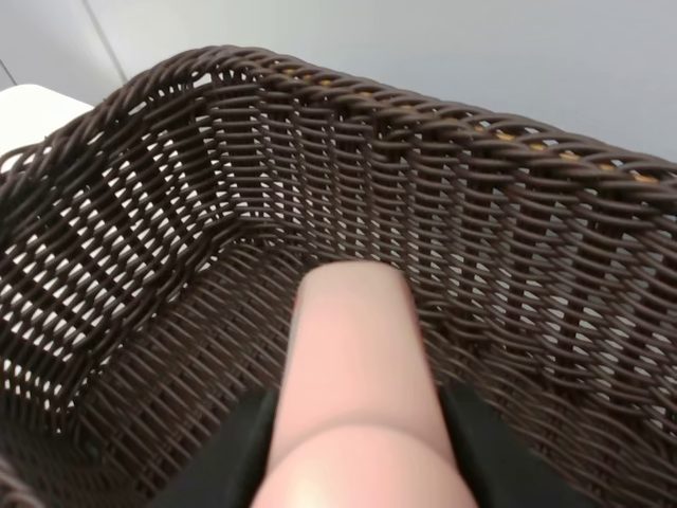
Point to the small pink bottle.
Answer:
(354, 393)

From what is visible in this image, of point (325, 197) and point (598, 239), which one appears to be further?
point (325, 197)

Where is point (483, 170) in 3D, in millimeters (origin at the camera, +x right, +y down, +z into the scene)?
(51, -31, 224)

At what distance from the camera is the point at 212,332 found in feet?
0.97

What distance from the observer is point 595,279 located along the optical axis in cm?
21.8

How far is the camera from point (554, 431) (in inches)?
9.59

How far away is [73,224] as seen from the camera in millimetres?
271

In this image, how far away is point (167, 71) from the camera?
0.922 ft

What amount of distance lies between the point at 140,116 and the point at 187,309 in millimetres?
91

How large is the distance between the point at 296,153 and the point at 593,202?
0.435 ft

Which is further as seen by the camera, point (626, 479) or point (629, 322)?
point (629, 322)

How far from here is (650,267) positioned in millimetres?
203

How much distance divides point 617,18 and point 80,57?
0.39m

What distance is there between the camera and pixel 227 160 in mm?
304

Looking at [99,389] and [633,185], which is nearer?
[633,185]

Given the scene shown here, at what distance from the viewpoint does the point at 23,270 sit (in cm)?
26.0

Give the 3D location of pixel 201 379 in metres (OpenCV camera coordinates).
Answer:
(-0.060, 0.053, 0.281)

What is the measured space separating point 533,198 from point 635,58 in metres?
0.06
